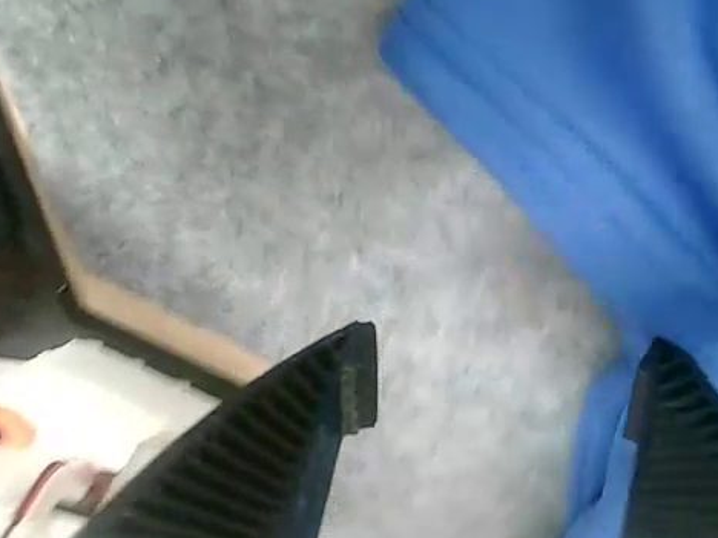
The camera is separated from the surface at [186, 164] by 6.7 in.
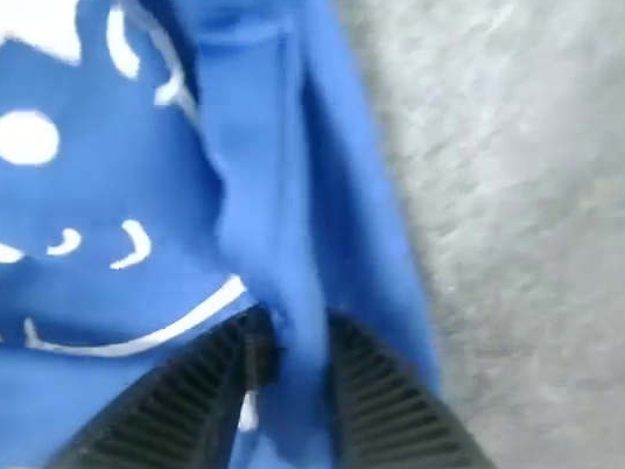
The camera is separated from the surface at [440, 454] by 3.3 in.
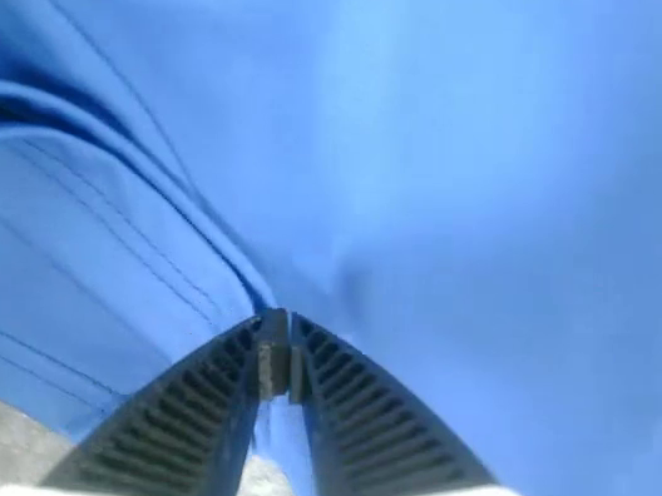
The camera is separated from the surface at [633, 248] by 5.6 in.
